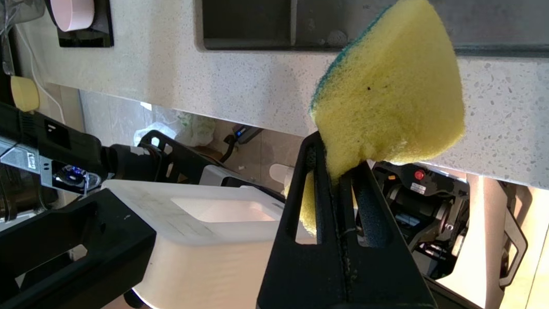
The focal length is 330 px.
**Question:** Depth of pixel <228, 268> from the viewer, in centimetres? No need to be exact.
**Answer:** About 30 centimetres.

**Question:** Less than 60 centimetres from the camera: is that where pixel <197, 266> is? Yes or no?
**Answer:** Yes

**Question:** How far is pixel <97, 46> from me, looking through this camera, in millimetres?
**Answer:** Pixel <97, 46> sits about 787 millimetres away.

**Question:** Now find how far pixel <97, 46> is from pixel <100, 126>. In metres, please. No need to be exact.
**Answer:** The distance is about 2.76 metres.

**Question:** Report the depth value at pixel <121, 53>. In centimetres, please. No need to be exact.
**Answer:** Roughly 72 centimetres from the viewpoint.

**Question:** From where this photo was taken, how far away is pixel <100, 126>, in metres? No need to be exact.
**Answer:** Somewhere near 3.26 metres.

